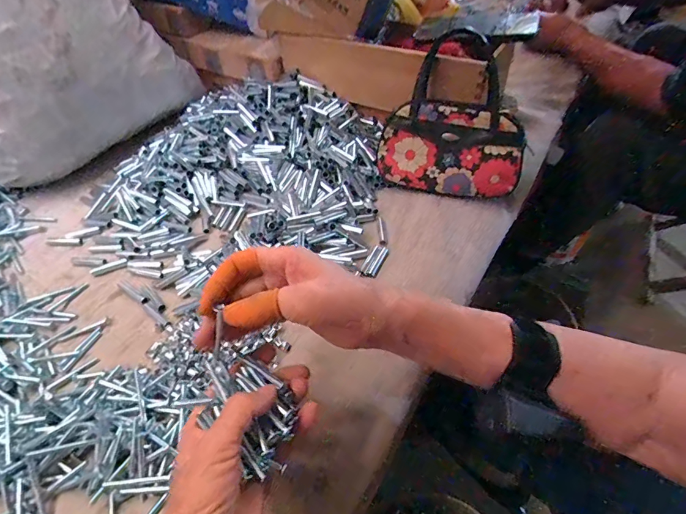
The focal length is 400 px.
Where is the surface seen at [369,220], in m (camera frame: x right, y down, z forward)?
(0.036, -0.050, 0.539)

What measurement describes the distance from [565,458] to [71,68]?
33.20 inches

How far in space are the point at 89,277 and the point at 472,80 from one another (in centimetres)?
55.0

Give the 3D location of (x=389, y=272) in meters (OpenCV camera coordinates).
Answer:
(0.056, 0.019, 0.480)

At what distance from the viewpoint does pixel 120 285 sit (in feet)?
1.609

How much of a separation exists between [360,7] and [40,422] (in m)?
0.601

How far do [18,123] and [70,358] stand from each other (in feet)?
1.085

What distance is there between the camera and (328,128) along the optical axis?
0.611 meters

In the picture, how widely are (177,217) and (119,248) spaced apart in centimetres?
8.5

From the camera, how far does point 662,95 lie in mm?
715

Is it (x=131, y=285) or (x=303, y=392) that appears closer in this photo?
(x=303, y=392)

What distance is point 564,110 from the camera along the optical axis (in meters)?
0.733

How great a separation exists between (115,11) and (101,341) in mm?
479

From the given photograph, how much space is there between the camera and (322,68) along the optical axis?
0.641 meters

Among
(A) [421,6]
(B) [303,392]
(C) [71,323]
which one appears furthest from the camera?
(A) [421,6]

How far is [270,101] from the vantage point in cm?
66.0

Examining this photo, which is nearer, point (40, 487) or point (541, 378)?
point (541, 378)

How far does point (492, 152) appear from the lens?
1.654ft

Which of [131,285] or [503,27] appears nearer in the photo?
[131,285]

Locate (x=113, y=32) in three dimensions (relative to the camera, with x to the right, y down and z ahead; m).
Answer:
(-0.330, -0.324, 0.570)

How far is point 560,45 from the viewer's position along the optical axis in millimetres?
714

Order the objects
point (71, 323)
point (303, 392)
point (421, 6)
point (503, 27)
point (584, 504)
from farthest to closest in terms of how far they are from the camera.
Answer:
point (503, 27) > point (421, 6) > point (584, 504) > point (71, 323) > point (303, 392)

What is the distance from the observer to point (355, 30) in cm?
56.1
